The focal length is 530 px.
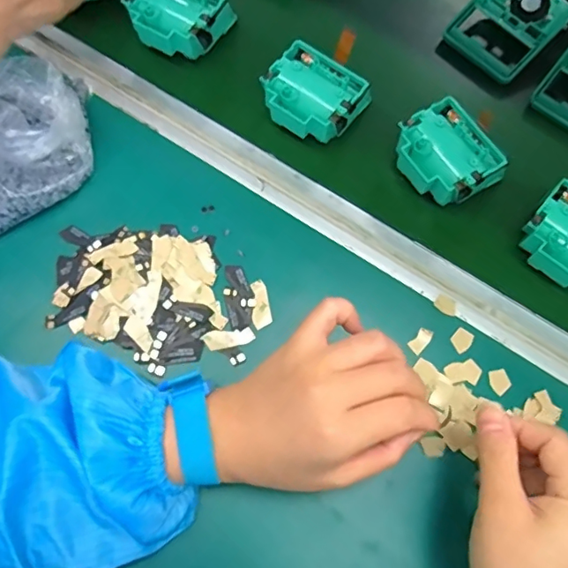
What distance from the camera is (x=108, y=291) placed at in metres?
0.392

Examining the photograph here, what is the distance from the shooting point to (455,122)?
0.431m

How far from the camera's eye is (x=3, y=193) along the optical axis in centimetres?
40.8

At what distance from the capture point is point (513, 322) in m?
0.402

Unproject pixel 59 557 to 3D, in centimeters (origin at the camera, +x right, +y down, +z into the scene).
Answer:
(-13.1, 15.9, 30.7)

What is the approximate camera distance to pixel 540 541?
27.3cm

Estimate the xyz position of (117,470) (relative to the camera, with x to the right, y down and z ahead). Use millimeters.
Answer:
(-92, 103, 292)

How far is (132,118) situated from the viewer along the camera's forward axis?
0.455m

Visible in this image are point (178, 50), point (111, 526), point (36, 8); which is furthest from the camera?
point (178, 50)

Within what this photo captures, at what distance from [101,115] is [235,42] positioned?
0.144m

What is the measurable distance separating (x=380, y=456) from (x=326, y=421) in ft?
0.176

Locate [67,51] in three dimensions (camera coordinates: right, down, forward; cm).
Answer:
(-20.0, -21.5, 48.8)

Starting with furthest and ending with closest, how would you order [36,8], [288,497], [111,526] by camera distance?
1. [36,8]
2. [288,497]
3. [111,526]

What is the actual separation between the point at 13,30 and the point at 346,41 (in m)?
0.260

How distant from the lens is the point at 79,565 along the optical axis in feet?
1.023

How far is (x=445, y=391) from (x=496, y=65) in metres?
0.301

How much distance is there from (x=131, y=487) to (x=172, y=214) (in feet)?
0.693

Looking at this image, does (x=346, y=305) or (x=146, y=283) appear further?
(x=146, y=283)

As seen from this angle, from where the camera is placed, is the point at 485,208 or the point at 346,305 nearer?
the point at 346,305

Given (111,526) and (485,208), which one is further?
(485,208)

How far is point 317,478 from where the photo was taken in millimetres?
304

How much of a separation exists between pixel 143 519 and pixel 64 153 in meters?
0.273

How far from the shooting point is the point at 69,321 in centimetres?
39.3
